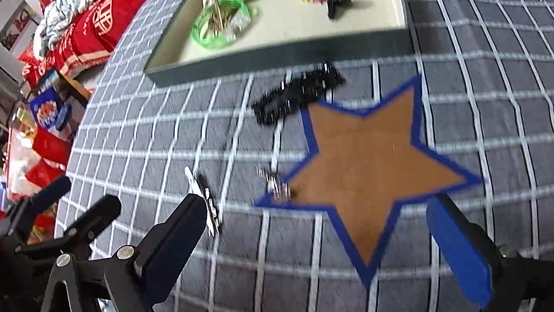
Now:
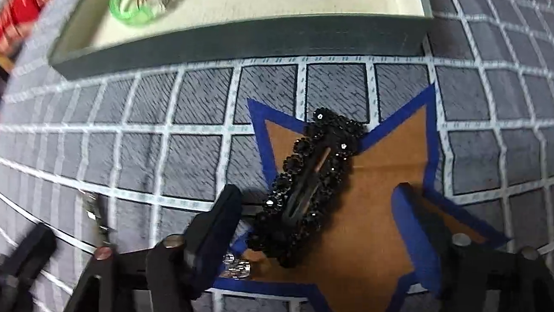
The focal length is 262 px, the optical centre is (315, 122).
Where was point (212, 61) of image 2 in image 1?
[272, 69]
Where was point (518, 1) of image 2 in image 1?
[505, 3]
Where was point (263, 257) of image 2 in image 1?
[300, 186]
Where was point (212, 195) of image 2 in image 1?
[270, 149]
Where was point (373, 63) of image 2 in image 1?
[377, 62]
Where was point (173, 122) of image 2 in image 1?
[246, 108]
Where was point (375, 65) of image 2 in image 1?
[378, 63]
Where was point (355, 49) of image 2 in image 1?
[364, 54]
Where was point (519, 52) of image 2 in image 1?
[499, 43]
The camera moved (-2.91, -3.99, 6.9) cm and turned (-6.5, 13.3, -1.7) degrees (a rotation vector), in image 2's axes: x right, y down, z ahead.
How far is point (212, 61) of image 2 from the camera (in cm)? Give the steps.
Same point in image 1: (272, 69)
Lens distortion: too large to triangulate
Estimated depth ≈ 15.1 cm
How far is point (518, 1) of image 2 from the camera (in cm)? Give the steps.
Same point in image 1: (505, 3)
Lens distortion: too large to triangulate
Estimated depth ≈ 17.5 cm
